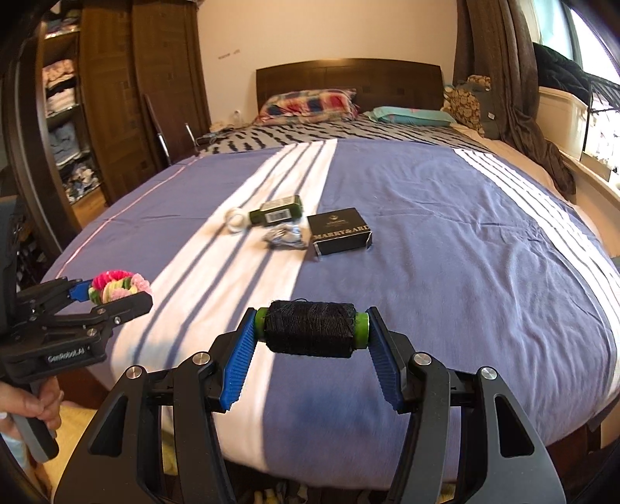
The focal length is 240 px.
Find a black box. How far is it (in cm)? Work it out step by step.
Pixel: (339, 230)
Edges: (311, 236), (367, 226)
Size in pixels = sqrt((367 - 311)^2 + (236 - 226)^2) = 57 px
Real size: about 7.0 cm
Distance from the camera = focal length * real size / size in pixels = 240 * 7.0 / 57 = 29.5 cm
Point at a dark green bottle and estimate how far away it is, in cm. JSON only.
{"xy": [287, 209], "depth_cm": 33.9}
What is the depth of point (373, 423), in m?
0.14
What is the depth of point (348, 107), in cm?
125.1
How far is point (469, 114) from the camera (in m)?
1.08
